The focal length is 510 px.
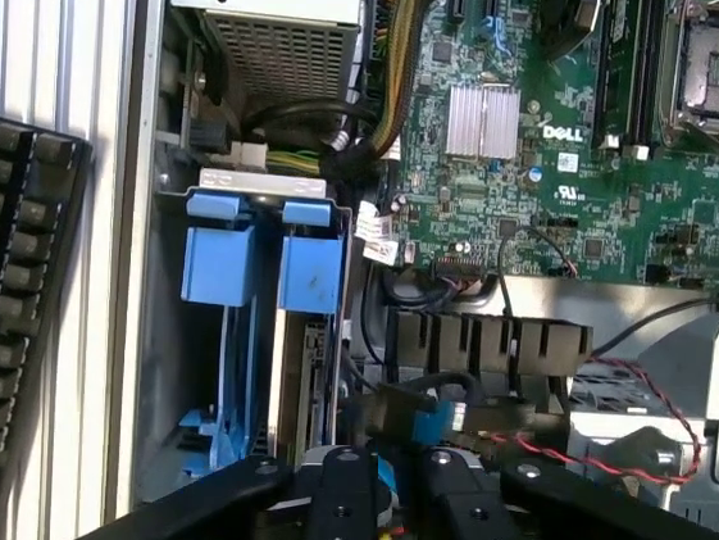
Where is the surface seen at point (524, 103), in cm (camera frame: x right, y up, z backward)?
(10.6, 10.7, -32.3)

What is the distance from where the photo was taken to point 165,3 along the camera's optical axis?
0.536 ft

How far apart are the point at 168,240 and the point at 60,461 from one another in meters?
0.245

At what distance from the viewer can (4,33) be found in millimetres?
317

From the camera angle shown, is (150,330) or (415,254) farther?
(415,254)

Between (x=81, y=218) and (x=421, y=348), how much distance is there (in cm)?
23.8

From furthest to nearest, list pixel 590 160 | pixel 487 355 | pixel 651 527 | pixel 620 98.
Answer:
1. pixel 590 160
2. pixel 620 98
3. pixel 487 355
4. pixel 651 527

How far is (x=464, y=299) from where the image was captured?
0.336 m

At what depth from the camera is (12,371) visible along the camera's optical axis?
29.8 centimetres

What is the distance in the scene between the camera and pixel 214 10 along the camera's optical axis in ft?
0.540

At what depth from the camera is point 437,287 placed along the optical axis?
0.321m

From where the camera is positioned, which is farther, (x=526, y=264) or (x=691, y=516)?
(x=526, y=264)

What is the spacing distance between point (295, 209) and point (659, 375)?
24.1 cm

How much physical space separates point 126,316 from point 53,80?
24.4 cm

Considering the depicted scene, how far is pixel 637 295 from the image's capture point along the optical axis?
13.62 inches

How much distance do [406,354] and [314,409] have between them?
0.073 meters

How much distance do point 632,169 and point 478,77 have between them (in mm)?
118

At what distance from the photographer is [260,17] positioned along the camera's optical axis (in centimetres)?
16.6

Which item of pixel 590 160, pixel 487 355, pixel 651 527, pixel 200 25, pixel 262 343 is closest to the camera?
pixel 651 527

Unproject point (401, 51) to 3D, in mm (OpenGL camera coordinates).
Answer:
(20, 103, -237)

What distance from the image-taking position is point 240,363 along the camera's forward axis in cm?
21.9

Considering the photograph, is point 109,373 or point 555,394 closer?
point 555,394

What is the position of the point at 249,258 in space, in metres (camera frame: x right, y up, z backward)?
(-0.040, 0.004, -0.182)
